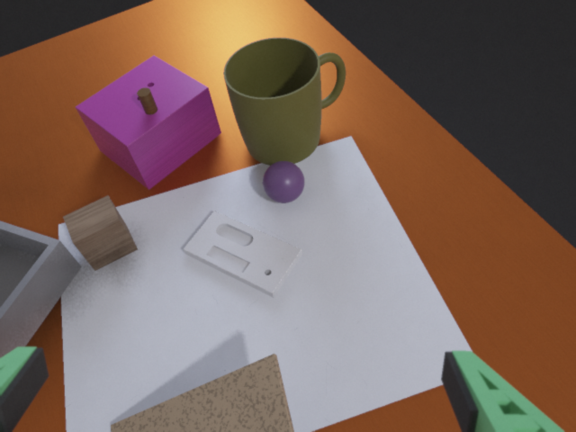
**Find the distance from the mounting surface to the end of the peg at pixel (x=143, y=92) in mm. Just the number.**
25

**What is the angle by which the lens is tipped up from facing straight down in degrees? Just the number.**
37

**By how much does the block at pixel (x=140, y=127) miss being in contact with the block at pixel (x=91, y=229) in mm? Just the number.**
50

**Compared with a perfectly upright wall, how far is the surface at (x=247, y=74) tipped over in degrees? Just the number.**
1

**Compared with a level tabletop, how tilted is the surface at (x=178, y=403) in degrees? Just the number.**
21

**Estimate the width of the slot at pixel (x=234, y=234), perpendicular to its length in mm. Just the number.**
15

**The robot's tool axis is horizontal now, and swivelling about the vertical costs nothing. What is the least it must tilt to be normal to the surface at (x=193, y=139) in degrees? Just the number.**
0

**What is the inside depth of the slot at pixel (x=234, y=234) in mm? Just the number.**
5

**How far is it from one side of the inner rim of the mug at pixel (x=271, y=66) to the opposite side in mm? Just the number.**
92

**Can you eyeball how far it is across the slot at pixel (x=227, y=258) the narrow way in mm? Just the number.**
13

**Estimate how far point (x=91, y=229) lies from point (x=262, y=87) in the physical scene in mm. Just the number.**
243

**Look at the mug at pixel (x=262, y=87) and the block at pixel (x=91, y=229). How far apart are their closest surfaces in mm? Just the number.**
149

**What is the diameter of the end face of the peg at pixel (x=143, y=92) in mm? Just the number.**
14

